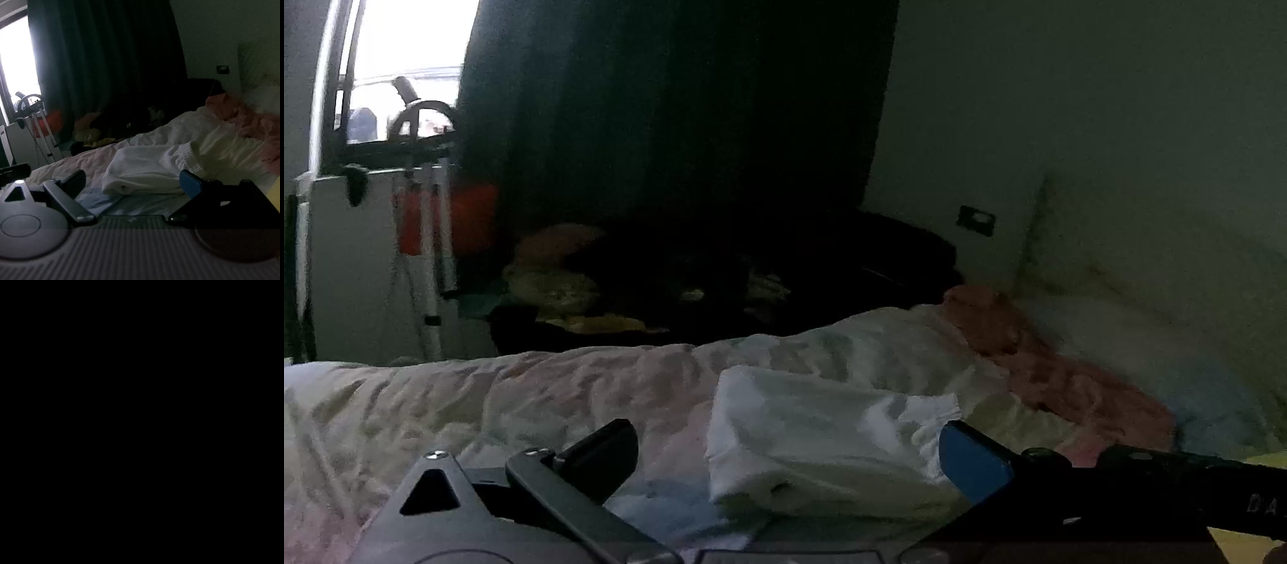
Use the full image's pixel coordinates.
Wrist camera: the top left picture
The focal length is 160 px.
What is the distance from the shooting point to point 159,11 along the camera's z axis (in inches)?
66.65

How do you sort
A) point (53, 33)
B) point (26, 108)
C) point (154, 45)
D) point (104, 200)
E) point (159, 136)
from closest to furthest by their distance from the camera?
point (104, 200), point (159, 136), point (26, 108), point (53, 33), point (154, 45)

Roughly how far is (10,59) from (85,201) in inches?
86.02

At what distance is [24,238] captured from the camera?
3.7cm

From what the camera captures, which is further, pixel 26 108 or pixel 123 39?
pixel 123 39

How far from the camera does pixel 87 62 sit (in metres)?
1.63

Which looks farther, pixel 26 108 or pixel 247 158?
pixel 26 108

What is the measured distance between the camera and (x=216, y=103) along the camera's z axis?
83.1 cm

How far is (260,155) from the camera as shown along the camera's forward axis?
0.49 m

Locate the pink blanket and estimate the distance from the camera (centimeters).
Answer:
[259,127], 61.1 centimeters

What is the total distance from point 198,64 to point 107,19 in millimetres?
1275

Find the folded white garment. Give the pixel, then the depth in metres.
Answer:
(147,170), 0.519 metres

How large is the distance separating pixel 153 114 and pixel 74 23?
146.5 centimetres

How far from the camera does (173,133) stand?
808 millimetres

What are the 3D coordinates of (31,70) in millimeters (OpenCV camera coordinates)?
(-1378, -888, 1568)

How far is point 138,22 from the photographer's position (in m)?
1.67

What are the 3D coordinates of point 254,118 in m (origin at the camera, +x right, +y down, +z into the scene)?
(0.593, -0.107, 0.670)

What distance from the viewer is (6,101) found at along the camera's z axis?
1.56 meters

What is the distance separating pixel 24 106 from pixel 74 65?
782 millimetres
